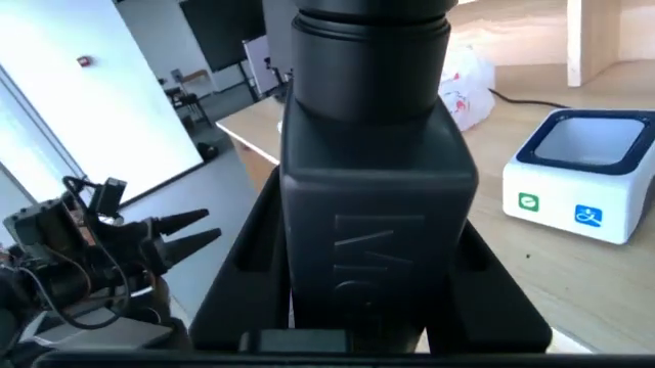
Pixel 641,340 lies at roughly 0.200 m from the camera.
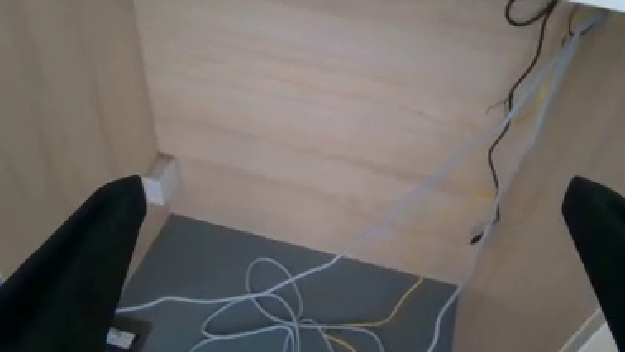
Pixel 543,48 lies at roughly 0.845 m from the camera.
